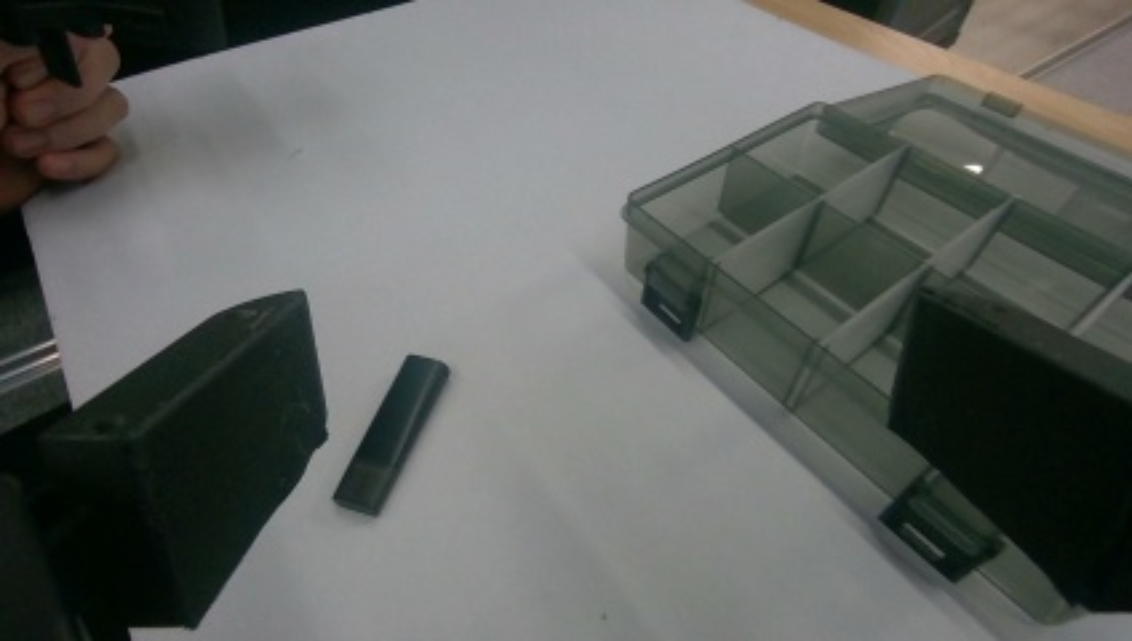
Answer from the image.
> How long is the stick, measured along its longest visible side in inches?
approximately 2.4 in
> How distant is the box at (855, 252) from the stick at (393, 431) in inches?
approximately 7.6 in
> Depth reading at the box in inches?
approximately 9.2 in
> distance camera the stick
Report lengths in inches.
approximately 8.2 in
